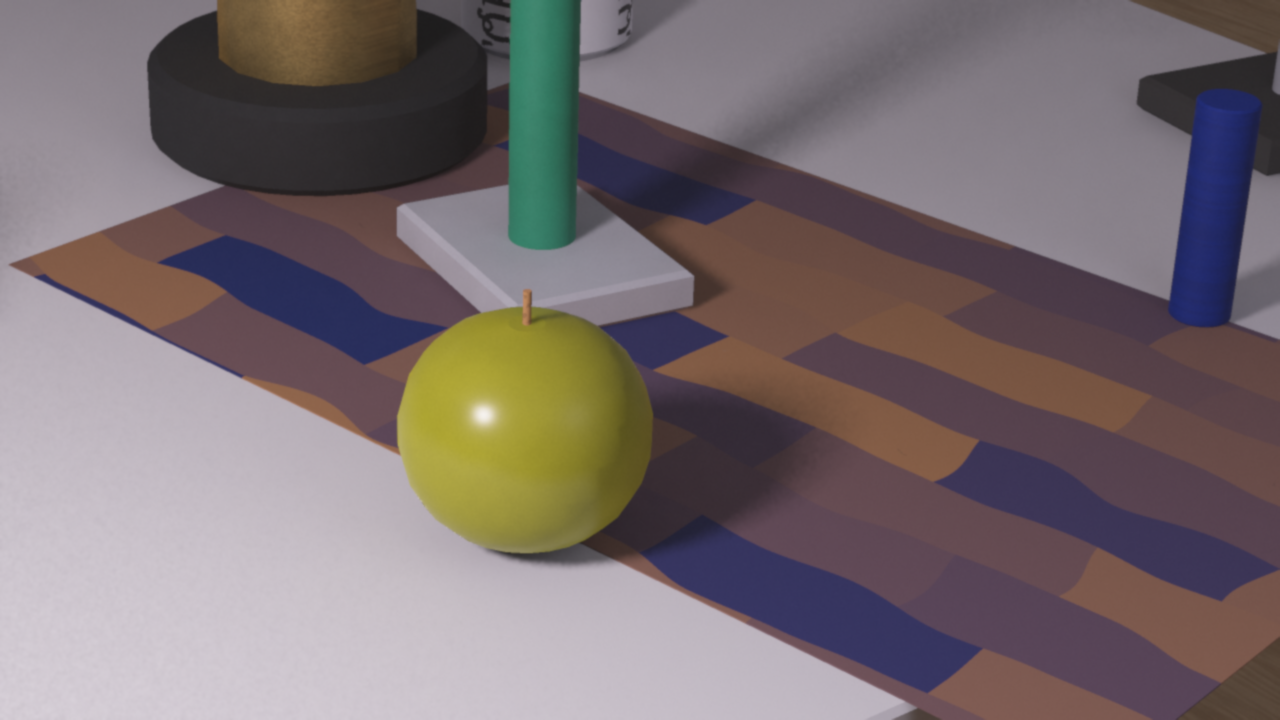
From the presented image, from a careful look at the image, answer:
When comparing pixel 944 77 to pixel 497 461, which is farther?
pixel 944 77

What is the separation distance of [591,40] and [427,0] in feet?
0.347

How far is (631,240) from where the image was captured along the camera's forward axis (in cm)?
92.5

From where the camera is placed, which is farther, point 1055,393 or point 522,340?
point 1055,393

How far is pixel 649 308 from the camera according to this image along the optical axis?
0.901 m

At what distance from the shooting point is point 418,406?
29.10 inches

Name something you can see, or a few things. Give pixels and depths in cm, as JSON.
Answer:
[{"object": "cylinder", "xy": [1214, 207], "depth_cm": 89.1}]

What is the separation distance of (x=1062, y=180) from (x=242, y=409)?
0.356 metres

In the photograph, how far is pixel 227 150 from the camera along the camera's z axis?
98.1cm

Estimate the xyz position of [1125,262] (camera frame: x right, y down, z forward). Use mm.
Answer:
(176, -35, 959)

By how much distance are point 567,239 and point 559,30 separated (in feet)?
0.255

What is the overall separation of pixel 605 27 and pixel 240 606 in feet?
1.475

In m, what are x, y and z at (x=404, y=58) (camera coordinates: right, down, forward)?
(-0.090, -0.115, 1.012)

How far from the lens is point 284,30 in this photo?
0.984 meters

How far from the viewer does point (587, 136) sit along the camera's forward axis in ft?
3.441

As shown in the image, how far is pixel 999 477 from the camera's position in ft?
2.667

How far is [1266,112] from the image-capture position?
105.5cm

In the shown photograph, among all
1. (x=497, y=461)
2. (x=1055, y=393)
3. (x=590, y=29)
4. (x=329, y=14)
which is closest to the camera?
(x=497, y=461)
